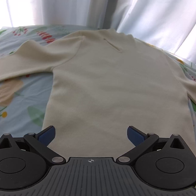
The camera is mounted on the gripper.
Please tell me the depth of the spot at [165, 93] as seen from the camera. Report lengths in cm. 27.5cm.
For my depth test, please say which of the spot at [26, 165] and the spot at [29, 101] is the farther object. The spot at [29, 101].
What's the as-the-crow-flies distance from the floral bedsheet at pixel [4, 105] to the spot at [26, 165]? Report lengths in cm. 21.1cm.
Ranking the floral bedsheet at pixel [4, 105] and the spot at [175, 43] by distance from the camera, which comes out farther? The spot at [175, 43].
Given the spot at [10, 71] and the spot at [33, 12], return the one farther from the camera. The spot at [33, 12].
